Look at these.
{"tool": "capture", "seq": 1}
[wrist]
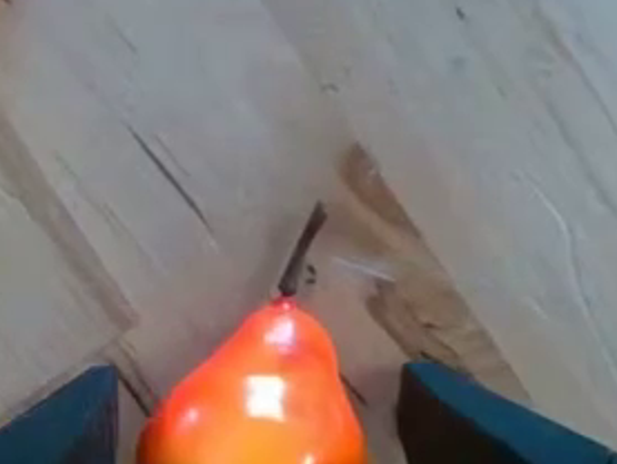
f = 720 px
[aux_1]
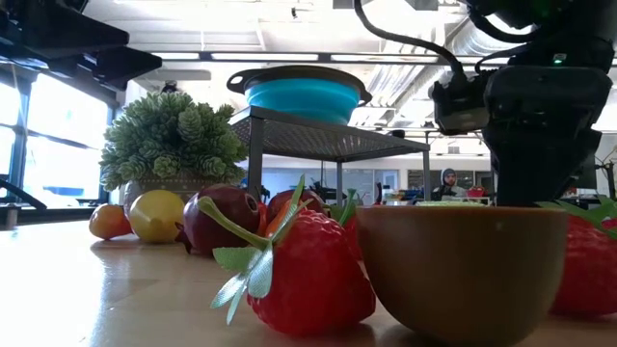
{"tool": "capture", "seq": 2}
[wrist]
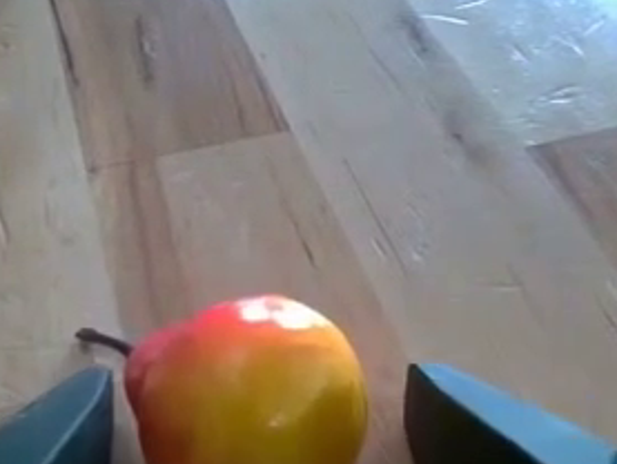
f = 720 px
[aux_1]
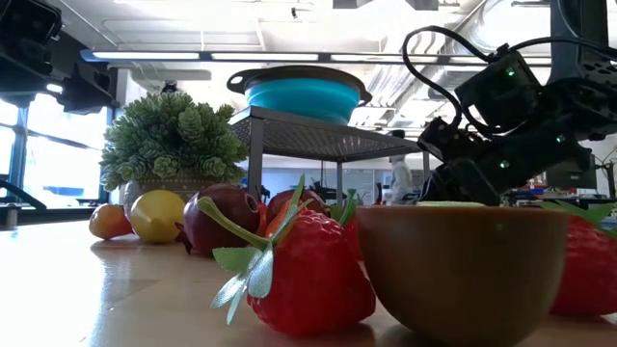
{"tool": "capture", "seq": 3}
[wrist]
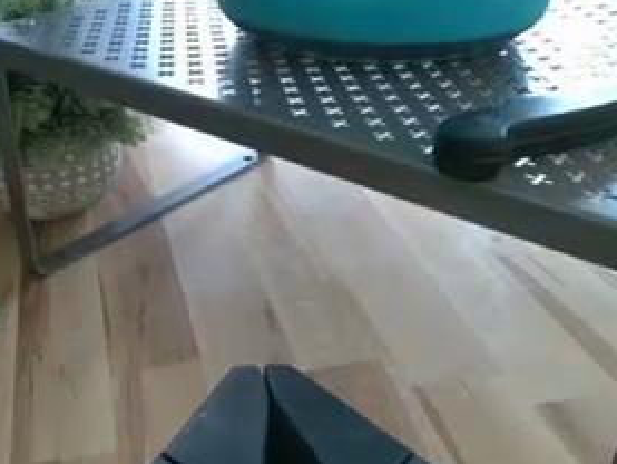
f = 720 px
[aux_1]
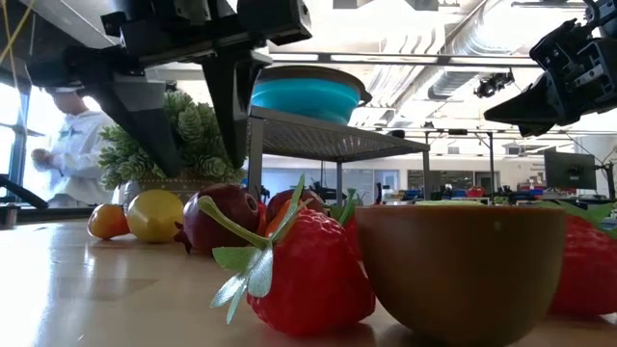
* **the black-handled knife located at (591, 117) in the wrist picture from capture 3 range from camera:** 22.2 cm.
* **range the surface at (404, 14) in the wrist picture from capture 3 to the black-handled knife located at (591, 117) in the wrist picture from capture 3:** 7.8 cm.
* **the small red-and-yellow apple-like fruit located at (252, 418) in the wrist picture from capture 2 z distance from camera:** 8.5 cm.
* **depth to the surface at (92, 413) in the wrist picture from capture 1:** 8.2 cm.
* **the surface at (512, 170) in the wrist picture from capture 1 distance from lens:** 10.9 cm.
